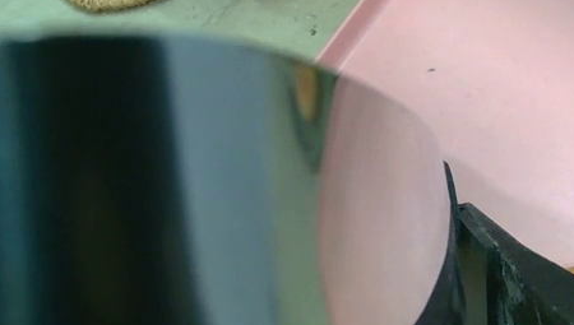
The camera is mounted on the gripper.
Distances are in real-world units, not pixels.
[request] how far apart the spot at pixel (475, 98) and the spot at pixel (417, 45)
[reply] approximately 4.1 cm
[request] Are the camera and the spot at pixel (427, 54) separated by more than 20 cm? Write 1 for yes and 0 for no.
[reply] 1
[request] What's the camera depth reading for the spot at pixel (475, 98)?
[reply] approximately 25.3 cm
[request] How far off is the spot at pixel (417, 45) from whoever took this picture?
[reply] approximately 26.9 cm
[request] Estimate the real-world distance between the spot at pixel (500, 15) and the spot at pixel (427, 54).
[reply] approximately 4.2 cm
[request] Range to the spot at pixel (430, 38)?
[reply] approximately 27.0 cm
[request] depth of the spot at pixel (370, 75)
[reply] approximately 26.9 cm
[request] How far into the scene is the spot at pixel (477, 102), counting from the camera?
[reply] approximately 25.2 cm
